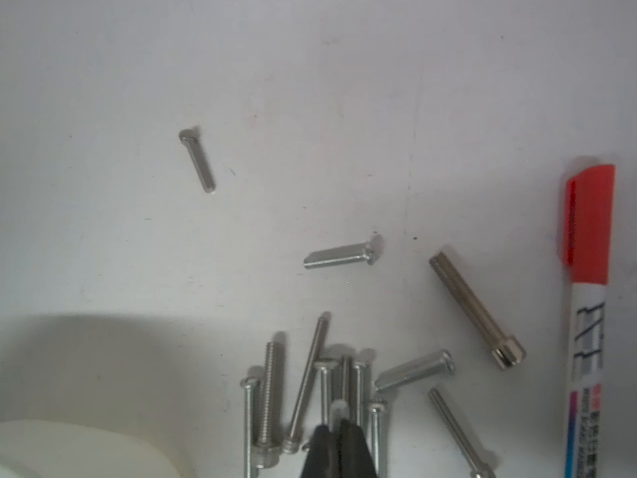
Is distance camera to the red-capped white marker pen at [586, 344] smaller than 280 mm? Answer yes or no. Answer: Yes.
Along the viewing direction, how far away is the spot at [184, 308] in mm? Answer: 178 mm.
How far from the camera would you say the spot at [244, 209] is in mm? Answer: 179 mm.
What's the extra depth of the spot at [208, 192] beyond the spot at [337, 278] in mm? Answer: 29 mm.
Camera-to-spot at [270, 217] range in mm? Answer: 173 mm.
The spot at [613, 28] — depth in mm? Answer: 142 mm.
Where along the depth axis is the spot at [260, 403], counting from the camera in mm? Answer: 155 mm.
